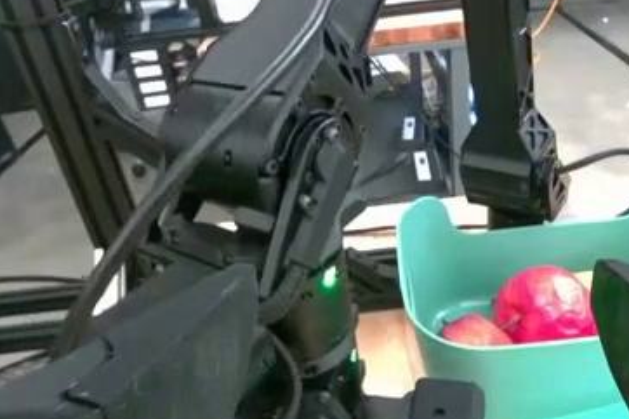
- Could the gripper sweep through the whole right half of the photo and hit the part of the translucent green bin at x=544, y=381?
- Yes
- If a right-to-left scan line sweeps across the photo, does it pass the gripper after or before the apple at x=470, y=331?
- After
